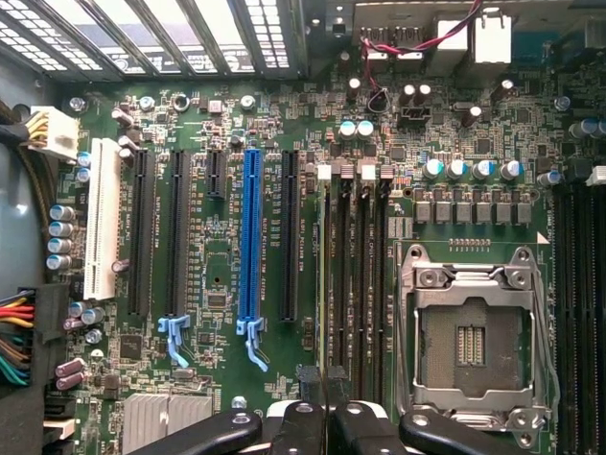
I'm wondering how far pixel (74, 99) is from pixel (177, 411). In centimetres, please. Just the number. 18.4
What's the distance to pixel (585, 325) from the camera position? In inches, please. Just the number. 7.5
